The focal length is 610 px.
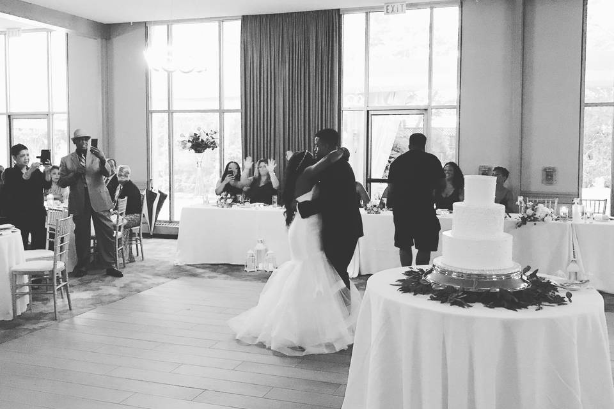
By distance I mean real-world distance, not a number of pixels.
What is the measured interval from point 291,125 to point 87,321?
5.65 meters

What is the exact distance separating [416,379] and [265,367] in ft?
6.05

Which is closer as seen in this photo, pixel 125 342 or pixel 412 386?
pixel 412 386

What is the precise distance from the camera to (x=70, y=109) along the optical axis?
11797 mm

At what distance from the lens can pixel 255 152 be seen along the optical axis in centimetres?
1058

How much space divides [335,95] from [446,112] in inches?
71.8

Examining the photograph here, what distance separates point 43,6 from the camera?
985 cm

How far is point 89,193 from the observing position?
755 cm

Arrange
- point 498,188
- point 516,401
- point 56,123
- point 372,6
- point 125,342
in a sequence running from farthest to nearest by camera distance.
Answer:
point 56,123 → point 372,6 → point 498,188 → point 125,342 → point 516,401

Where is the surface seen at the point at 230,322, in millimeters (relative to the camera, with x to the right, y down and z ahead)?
(-653, 1009, 5195)

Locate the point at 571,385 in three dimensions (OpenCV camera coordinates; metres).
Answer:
(1.08, 0.74, 2.49)

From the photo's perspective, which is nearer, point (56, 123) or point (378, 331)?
point (378, 331)

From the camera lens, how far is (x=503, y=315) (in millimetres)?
2539

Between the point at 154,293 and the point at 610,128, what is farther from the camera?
the point at 610,128

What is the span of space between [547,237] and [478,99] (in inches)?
128

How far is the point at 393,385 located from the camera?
275 cm

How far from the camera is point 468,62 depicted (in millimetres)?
9406

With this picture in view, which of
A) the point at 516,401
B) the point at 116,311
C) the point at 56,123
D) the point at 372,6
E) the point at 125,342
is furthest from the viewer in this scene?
the point at 56,123

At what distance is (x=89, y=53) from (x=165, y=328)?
7.90 m

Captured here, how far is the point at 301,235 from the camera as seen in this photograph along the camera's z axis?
4711 mm

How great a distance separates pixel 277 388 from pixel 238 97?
307 inches

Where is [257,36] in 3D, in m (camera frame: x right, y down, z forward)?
(-0.85, -2.88, 10.43)

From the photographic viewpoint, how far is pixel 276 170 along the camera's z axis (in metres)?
10.5
